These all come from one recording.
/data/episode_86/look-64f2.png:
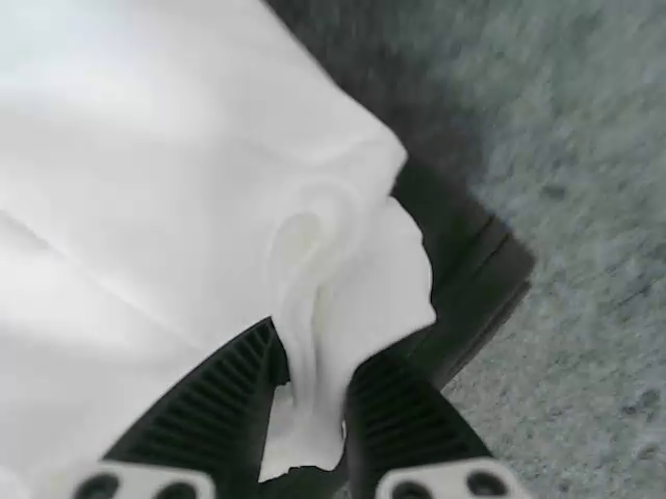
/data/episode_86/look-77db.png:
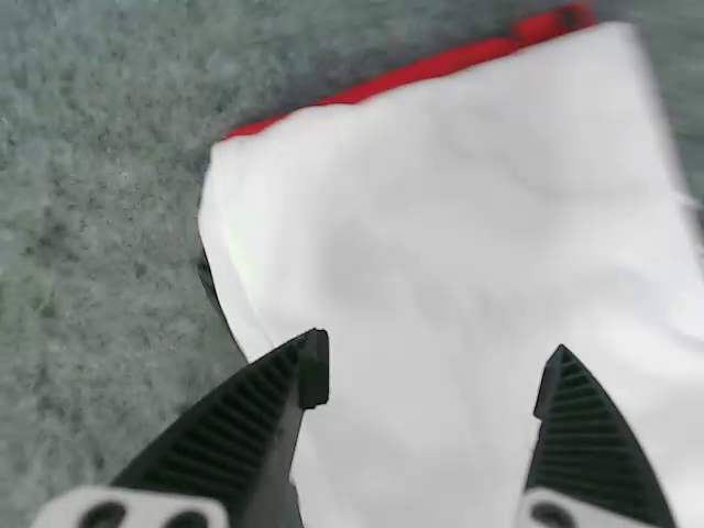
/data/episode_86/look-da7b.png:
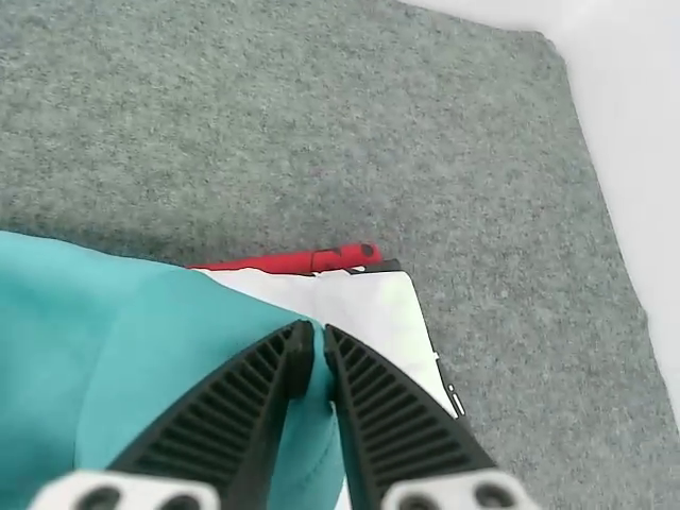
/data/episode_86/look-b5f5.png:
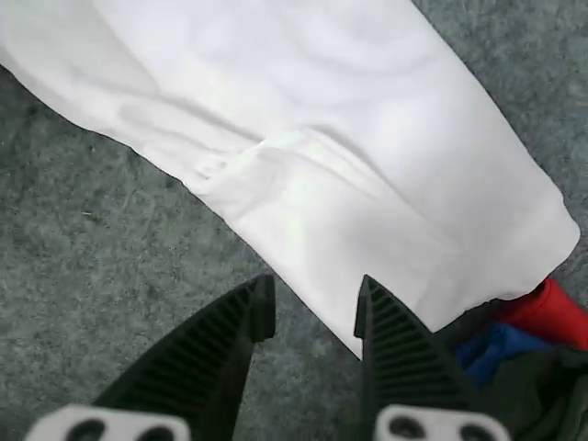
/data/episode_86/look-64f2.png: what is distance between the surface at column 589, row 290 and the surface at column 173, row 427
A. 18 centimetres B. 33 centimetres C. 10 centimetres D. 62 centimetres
A
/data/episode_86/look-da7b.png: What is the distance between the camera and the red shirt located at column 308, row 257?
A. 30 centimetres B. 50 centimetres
A
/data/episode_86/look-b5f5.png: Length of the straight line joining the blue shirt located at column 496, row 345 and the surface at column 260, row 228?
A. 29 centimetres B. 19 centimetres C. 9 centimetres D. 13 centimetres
D
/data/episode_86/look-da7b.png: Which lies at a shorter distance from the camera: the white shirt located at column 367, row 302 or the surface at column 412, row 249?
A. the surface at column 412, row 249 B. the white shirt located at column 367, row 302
B
